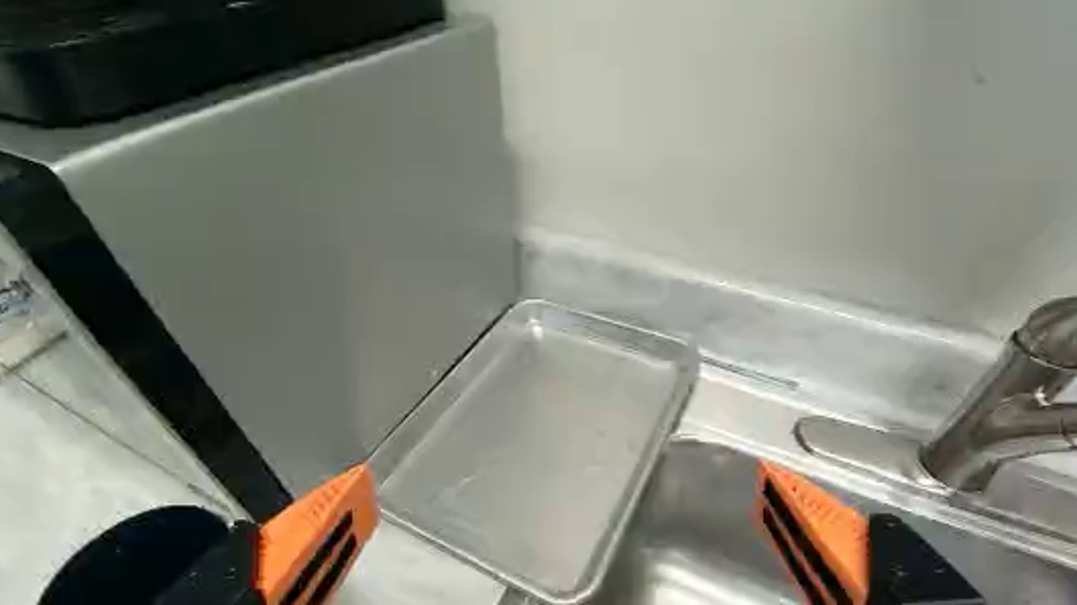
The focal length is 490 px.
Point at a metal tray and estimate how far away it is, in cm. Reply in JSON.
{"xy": [518, 467], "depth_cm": 46.1}
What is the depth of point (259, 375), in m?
0.31
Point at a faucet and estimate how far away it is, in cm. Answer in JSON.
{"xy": [1012, 416], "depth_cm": 35.4}
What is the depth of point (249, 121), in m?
0.26
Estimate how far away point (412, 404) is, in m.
0.47
